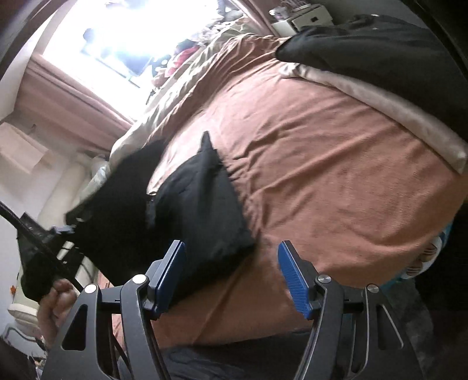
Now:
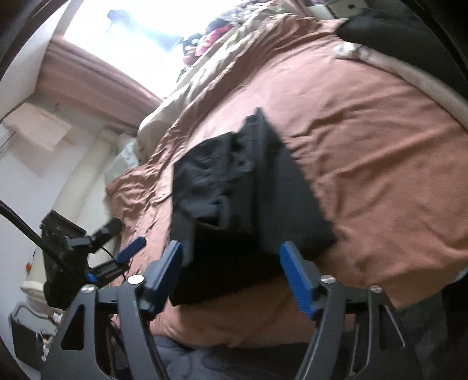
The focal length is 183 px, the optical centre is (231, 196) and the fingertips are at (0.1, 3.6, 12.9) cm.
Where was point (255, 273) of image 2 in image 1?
[205, 276]
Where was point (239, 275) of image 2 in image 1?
[192, 278]
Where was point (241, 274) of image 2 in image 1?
[193, 278]
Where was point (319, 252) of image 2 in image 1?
[242, 259]
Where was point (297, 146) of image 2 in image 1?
[237, 168]
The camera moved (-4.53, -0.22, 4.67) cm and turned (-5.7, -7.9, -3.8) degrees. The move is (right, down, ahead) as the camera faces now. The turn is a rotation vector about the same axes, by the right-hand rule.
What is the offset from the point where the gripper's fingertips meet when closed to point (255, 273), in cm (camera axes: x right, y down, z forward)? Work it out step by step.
Match in image 1: (205, 276)
Lens distortion: too large to triangulate
Depth ≈ 22.7 cm
Right of the camera ≈ 3.3 cm
Down from the camera ≈ 10.2 cm
Offset = (right, down, depth) − fingertips = (3.3, 10.2, 22.7) − (0.1, 3.6, 12.9) = (3.2, 6.6, 9.8) cm
Between the fingers? no
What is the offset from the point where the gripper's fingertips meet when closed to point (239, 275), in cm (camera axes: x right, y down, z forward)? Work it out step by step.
Match in image 1: (192, 278)
Lens distortion: too large to triangulate
Depth ≈ 23.5 cm
Right of the camera ≈ 1.2 cm
Down from the camera ≈ 10.9 cm
Offset = (right, down, depth) − fingertips = (1.2, 10.9, 23.5) − (0.1, 3.6, 12.9) = (1.1, 7.3, 10.6) cm
Between the fingers? no
